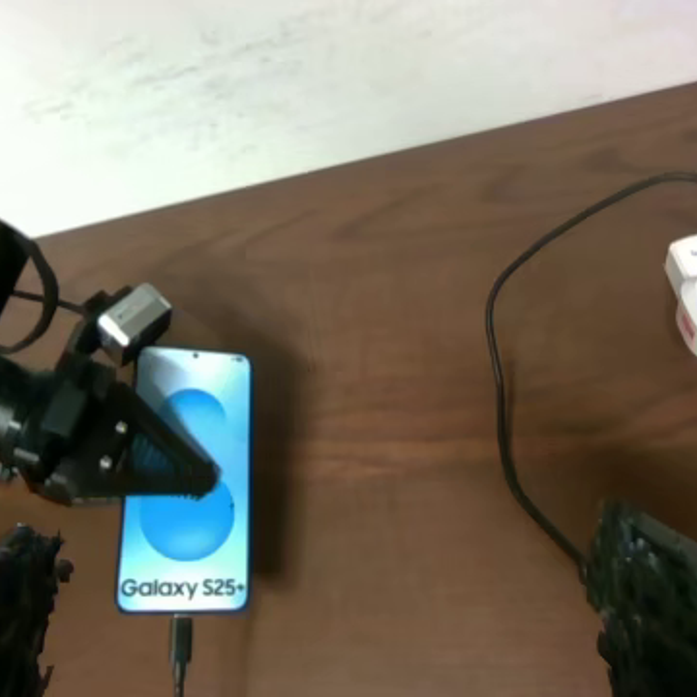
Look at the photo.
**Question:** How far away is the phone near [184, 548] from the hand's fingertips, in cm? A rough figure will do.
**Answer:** About 28 cm.

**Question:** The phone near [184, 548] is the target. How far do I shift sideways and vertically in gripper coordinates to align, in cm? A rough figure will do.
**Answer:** Left 7 cm, then down 18 cm.

